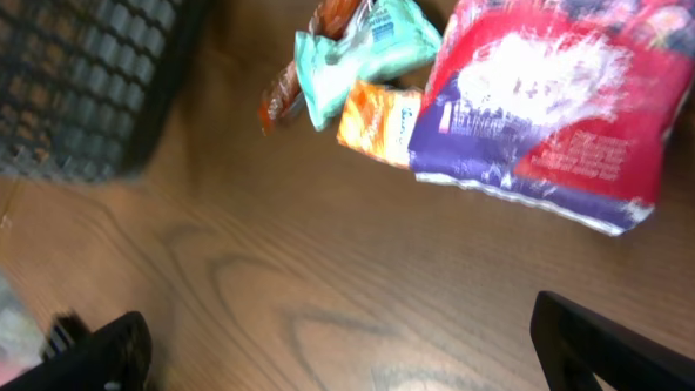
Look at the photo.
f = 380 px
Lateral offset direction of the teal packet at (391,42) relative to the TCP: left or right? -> right
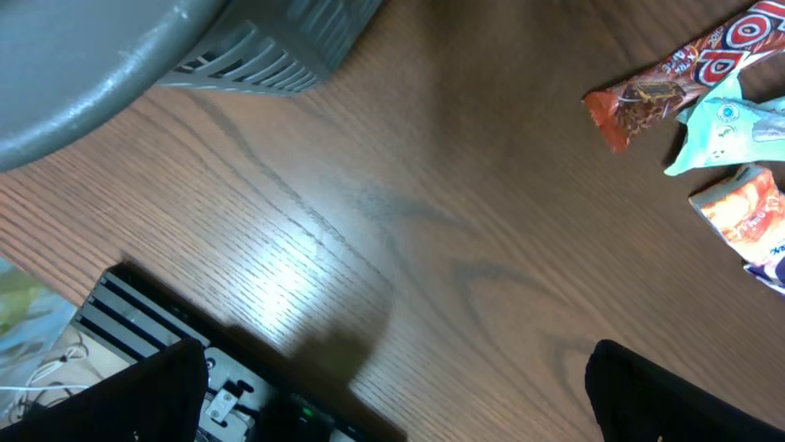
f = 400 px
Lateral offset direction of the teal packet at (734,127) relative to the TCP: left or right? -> right
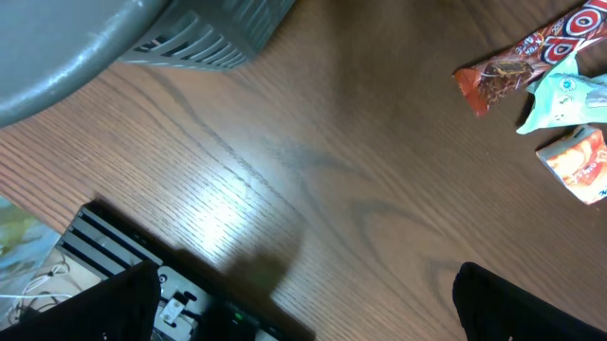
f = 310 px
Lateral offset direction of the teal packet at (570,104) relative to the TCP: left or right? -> right
